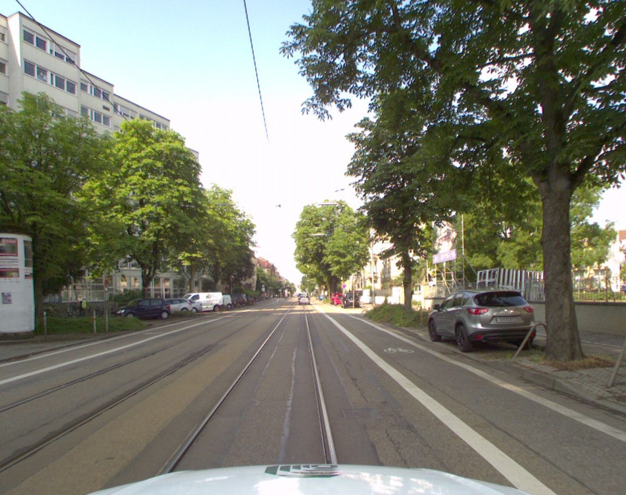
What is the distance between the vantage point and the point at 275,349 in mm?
12956

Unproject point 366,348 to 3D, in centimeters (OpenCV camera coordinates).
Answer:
(157, 299, 1321)

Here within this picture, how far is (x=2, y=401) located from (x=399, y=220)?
64.3 feet

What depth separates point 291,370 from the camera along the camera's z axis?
354 inches

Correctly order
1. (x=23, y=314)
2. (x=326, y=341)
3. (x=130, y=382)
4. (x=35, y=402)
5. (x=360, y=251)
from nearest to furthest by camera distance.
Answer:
(x=35, y=402)
(x=130, y=382)
(x=326, y=341)
(x=23, y=314)
(x=360, y=251)

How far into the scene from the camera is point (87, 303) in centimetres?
3867

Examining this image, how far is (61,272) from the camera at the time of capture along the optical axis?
2050cm

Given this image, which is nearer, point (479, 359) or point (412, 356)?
point (479, 359)

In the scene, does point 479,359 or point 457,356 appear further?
point 457,356

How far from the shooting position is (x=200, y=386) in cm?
748

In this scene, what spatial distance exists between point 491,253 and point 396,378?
4075cm

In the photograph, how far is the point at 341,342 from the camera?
1457cm

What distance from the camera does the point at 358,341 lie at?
49.4 ft

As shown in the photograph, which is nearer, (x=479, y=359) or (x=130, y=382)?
(x=130, y=382)

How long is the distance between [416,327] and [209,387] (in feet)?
44.8

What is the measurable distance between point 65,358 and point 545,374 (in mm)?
11995

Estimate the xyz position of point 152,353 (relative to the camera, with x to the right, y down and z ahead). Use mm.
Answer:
(-4715, 3054, 12571)

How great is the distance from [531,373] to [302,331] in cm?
1169

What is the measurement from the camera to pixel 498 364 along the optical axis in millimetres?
9587

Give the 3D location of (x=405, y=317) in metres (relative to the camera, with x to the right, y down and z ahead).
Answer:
(4.44, 3.39, 21.55)

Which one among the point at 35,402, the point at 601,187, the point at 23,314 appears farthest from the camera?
the point at 23,314

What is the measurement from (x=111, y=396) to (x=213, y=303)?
125 feet

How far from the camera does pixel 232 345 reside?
1416cm
